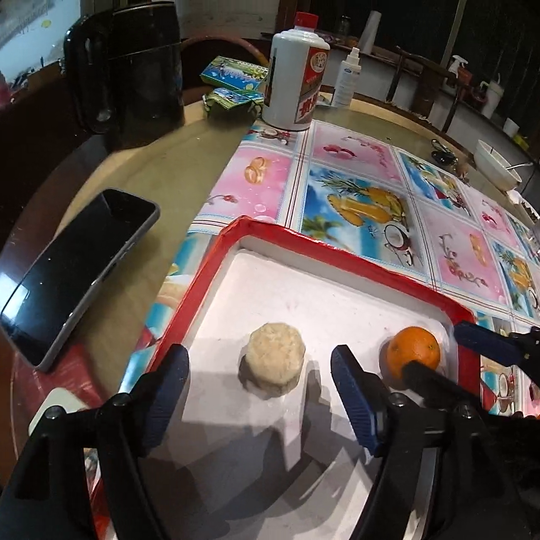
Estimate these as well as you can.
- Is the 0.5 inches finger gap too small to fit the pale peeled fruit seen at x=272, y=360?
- yes
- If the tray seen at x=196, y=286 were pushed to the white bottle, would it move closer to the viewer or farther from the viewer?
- farther
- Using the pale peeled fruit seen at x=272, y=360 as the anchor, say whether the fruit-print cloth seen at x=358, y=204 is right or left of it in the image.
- right
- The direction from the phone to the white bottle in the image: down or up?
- up
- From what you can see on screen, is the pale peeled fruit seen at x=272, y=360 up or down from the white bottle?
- down
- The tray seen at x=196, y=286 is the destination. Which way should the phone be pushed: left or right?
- right
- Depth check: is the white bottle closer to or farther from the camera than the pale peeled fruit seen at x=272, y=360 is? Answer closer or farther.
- farther
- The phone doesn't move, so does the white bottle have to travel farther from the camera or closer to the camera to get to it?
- closer
